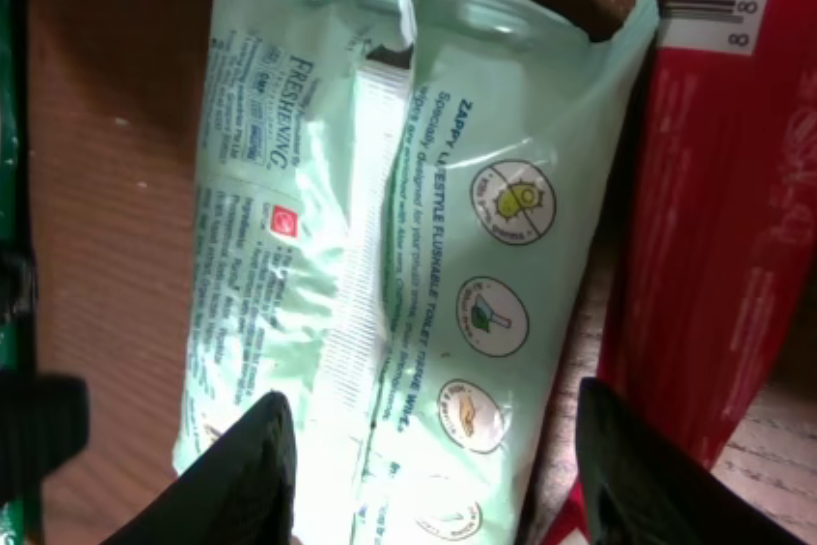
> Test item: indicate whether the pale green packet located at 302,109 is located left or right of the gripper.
I'm going with left.
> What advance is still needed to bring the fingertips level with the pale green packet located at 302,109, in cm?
Approx. 2.8 cm.
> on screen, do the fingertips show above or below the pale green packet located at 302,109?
In the 2D image, the fingertips are below the pale green packet located at 302,109.
